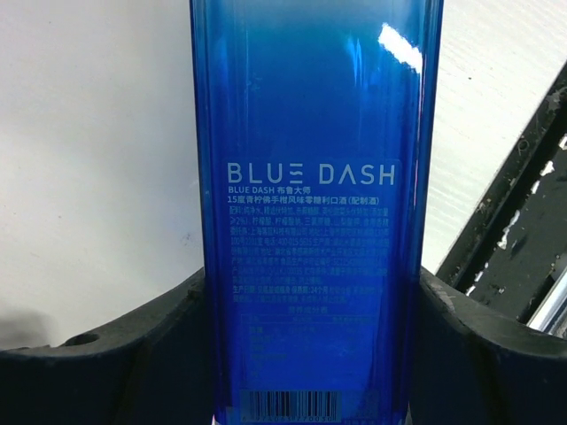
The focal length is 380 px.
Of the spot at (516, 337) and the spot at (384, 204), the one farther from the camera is the spot at (384, 204).
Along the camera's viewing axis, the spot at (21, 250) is 0.236 m out.
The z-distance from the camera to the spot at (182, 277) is 0.235 m.
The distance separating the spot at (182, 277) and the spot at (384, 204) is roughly 0.162 m.
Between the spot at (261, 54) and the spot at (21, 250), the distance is 0.210 m.
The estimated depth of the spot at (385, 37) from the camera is 0.097 m.
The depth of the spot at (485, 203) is 0.214 m.
